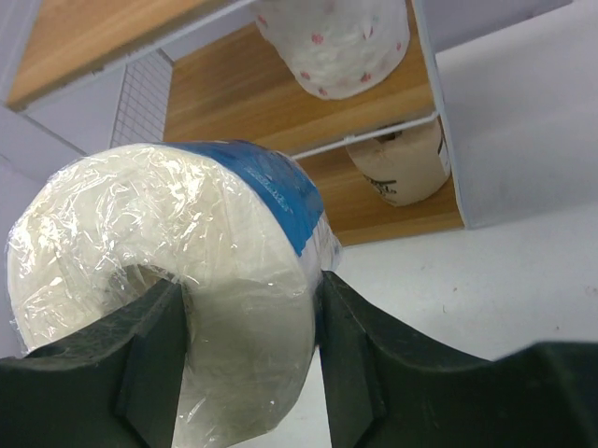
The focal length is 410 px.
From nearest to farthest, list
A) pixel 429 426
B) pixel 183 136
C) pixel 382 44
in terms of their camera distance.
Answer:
pixel 429 426 → pixel 382 44 → pixel 183 136

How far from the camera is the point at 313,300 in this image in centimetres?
12.1

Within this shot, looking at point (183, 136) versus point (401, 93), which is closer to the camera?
point (401, 93)

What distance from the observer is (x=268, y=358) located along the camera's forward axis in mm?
120

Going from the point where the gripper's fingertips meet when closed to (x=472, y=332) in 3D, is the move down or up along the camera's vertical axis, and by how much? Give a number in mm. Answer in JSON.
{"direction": "down", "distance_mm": 108}

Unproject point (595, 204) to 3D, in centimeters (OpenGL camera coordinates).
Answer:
(33.0, 2.2, -48.2)

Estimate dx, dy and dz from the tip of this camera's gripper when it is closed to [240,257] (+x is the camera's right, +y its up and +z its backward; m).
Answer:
(0.000, 0.009, 0.033)

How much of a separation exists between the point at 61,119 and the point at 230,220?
0.77m

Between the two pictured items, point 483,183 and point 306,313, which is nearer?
point 306,313

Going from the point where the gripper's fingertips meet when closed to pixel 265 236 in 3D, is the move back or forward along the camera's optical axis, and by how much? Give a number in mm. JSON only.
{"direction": "back", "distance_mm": 33}

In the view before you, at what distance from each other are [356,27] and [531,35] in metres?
0.41

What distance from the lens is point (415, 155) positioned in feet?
1.52

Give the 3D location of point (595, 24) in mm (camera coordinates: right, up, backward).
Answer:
(377, 256, -552)

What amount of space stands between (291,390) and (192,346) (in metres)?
0.03

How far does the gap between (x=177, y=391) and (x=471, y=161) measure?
0.53m

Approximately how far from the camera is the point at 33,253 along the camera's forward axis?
125 millimetres

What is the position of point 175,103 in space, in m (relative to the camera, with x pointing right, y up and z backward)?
(-0.149, 0.145, -0.473)

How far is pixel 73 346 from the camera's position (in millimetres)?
70

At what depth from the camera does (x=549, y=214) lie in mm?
498

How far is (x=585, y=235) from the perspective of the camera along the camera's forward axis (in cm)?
47.5

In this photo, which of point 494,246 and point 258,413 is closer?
point 258,413

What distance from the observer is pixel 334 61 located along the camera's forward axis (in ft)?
1.05

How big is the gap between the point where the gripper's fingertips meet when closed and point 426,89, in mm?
251

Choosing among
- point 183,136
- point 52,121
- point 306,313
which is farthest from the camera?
point 52,121

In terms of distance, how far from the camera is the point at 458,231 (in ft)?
1.75

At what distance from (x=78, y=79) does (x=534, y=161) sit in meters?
0.51

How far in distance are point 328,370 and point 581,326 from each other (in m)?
0.45
